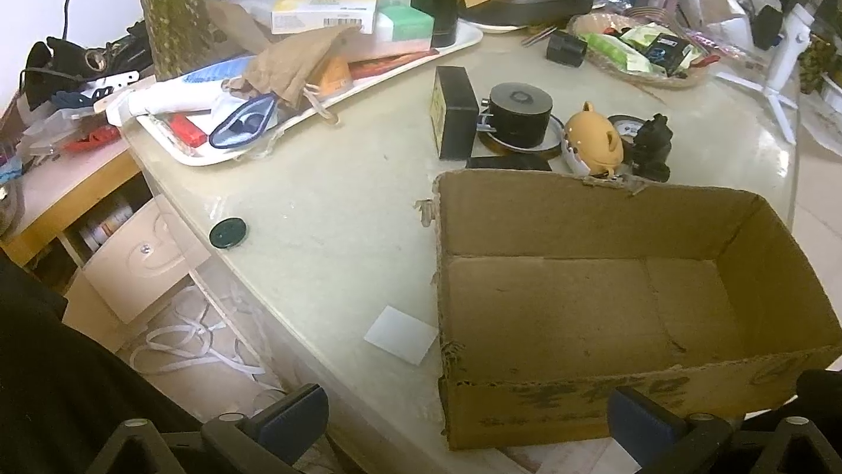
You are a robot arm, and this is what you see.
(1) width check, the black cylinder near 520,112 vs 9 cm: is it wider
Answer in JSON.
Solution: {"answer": false}
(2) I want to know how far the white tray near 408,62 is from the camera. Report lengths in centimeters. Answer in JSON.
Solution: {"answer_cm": 45.6}
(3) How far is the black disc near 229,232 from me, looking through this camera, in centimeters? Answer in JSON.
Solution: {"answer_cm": 29.6}
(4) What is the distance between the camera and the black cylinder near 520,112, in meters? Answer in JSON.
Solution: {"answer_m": 0.360}
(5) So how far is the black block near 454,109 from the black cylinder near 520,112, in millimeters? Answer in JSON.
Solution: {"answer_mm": 66}
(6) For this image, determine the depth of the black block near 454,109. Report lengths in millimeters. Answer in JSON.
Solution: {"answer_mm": 328}
